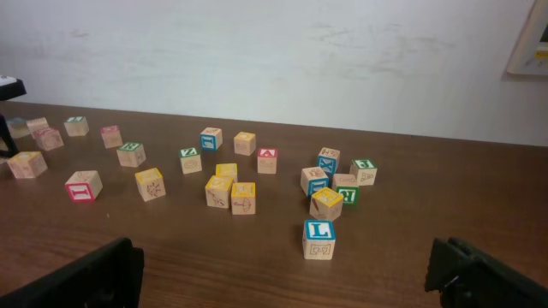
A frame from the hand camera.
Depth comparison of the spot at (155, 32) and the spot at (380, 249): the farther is the spot at (155, 32).
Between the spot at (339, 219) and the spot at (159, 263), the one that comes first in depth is the spot at (159, 263).
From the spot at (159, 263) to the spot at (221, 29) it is 45.0 cm.
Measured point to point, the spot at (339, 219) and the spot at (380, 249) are 6.2 cm apart.
